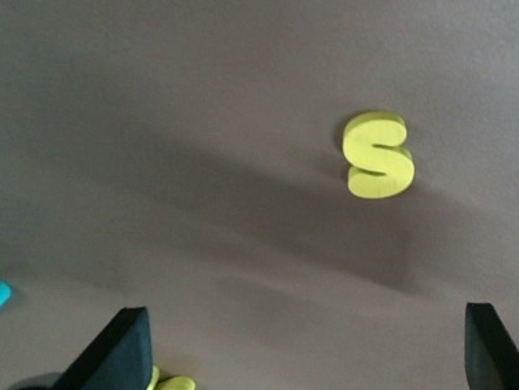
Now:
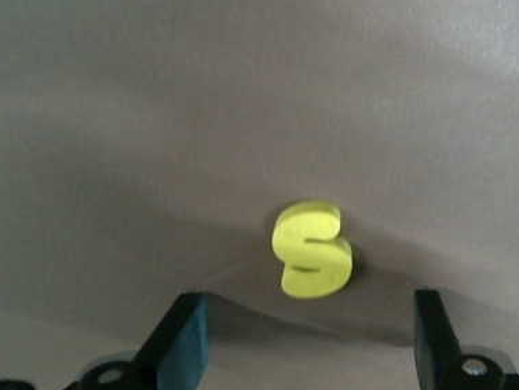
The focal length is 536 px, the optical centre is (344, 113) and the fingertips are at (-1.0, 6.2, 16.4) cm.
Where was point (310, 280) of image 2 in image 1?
[375, 183]
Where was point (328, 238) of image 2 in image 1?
[394, 144]
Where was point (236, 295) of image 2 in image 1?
[304, 193]
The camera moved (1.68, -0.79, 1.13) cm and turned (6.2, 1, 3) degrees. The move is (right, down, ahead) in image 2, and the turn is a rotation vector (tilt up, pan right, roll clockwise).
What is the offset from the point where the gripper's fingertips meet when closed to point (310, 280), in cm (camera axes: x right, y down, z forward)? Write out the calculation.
In image 1: (375, 183)
Lens distortion: small
With the camera's turn undone = (375, 183) rotated by (-6.2, -1, -3) degrees = (371, 241)
Shift in x = 371 - 310 = 61 px
Pixels from centre = 371 - 344 = 27 px
Depth = (focal length * move right - pixels from centre * move ahead) / shift = (536 * 1.68 - 27 * 1.13) / 61 = (900.48 - 30.51) / 61 = 869.97 / 61 = 14.3 cm
Right of the camera = (x - centre x) * depth / focal length = (310 - 344) * 14.3 / 536 = -0.9 cm
Down from the camera = (y - centre y) * depth / focal length = (280 - 113) * 14.3 / 536 = 4.5 cm
Offset = (right, down, depth) - fingertips = (-0.9, 4.5, 14.3) - (-1.0, 6.2, 16.4) = (0.1, -1.7, -2.1) cm
Between the fingers? no
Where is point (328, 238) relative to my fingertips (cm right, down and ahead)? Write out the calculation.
In image 1: (394, 144)
Lens distortion: small
With the camera's turn undone = (394, 144) rotated by (-6.2, -1, -3) degrees = (388, 200)
Shift in x = 388 - 328 = 60 px
Pixels from centre = 388 - 344 = 44 px
Depth = (focal length * move right - pixels from centre * move ahead) / shift = (536 * 1.68 - 44 * 1.13) / 60 = (900.48 - 49.72) / 60 = 850.76 / 60 = 14.2 cm
Right of the camera = (x - centre x) * depth / focal length = (328 - 344) * 14.2 / 536 = -0.4 cm
Down from the camera = (y - centre y) * depth / focal length = (238 - 113) * 14.2 / 536 = 3.3 cm
Offset = (right, down, depth) - fingertips = (-0.4, 3.3, 14.2) - (-1.0, 6.2, 16.4) = (0.6, -2.9, -2.2) cm
Between the fingers? no
